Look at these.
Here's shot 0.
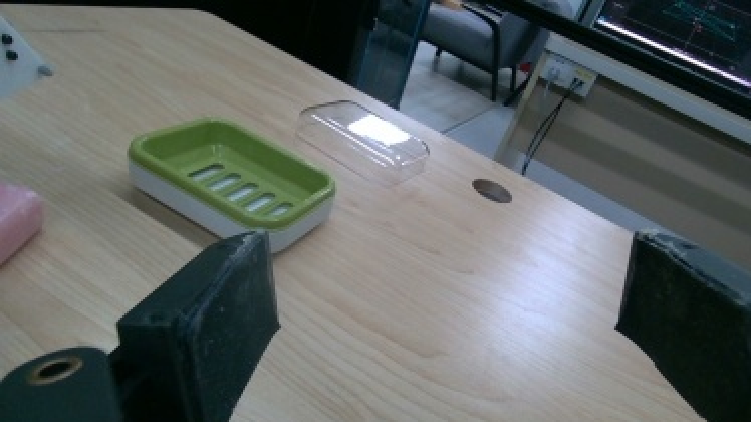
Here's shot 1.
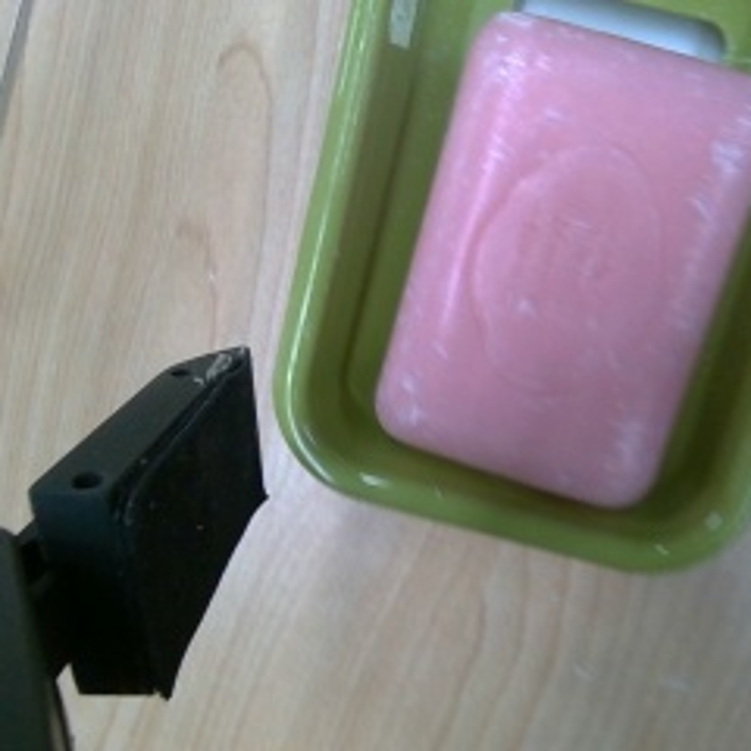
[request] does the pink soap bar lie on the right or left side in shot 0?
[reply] left
